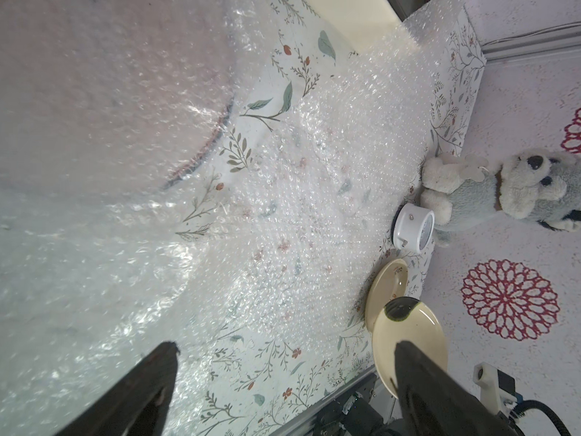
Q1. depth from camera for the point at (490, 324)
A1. 24.1 inches

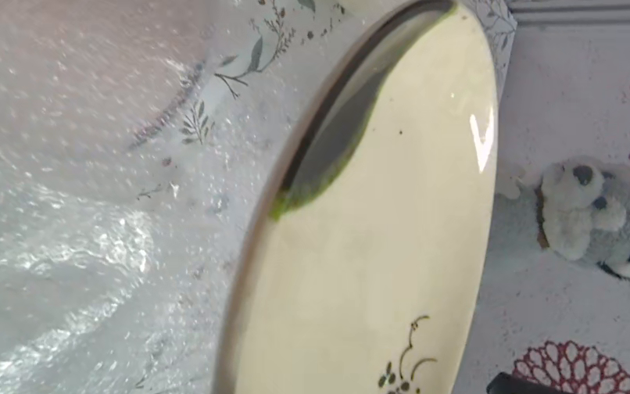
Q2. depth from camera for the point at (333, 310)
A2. 5.7 inches

